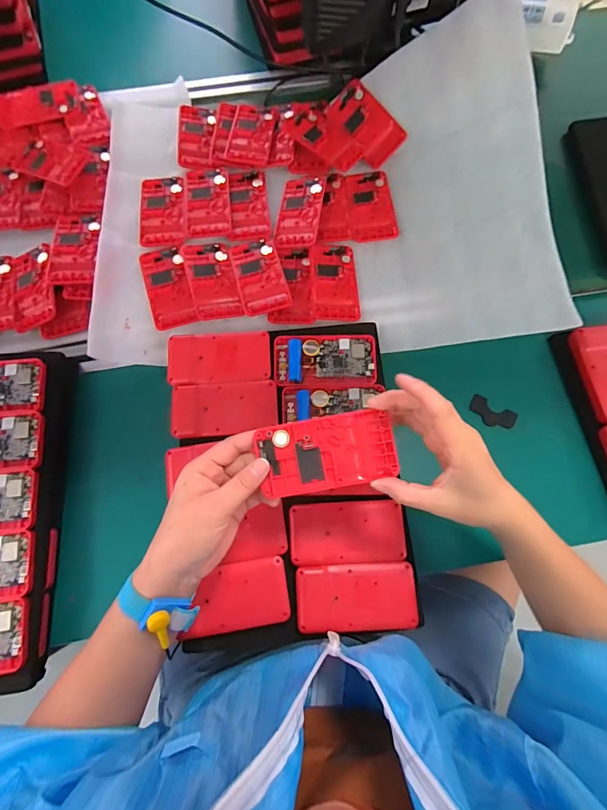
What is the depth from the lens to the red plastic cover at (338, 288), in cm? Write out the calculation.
Edges: (333, 245), (337, 322)
Real size across the view ≈ 10.0 cm
Size in pixels = √((337 − 333)² + (322 − 245)²) = 77 px
Focal length ≈ 380 px
Distance = focal length × real size / size in pixels = 380 × 10.0 / 77 = 49.4 cm
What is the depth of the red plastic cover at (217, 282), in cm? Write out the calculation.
Edges: (202, 244), (221, 319)
Real size across the view ≈ 10.1 cm
Size in pixels = √((221 − 202)² + (319 − 244)²) = 77 px
Distance = focal length × real size / size in pixels = 380 × 10.1 / 77 = 49.8 cm
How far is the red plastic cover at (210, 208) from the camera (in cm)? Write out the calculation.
Edges: (207, 171), (207, 238)
Real size across the view ≈ 9.4 cm
Size in pixels = 238 − 171 = 67 px
Distance = focal length × real size / size in pixels = 380 × 9.4 / 67 = 53.3 cm
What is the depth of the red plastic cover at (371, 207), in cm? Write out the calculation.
Edges: (364, 173), (375, 242)
Real size across the view ≈ 9.9 cm
Size in pixels = √((375 − 364)² + (242 − 173)²) = 70 px
Distance = focal length × real size / size in pixels = 380 × 9.9 / 70 = 53.7 cm
